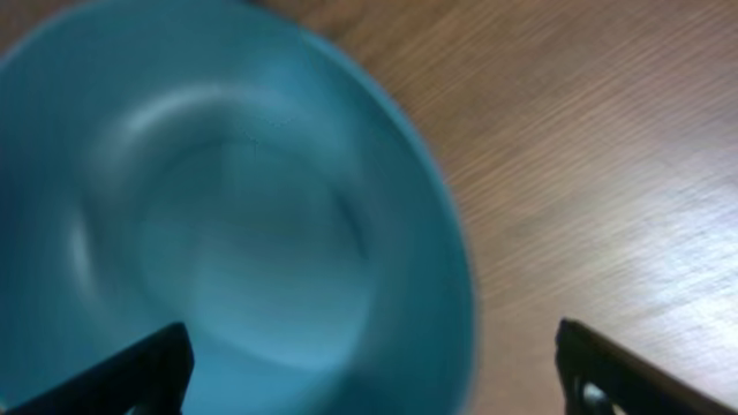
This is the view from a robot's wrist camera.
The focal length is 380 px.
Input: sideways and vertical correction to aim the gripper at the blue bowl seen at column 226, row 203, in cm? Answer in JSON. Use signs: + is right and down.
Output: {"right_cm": -6.3, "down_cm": -0.2}
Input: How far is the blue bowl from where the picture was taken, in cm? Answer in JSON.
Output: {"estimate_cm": 16.9}
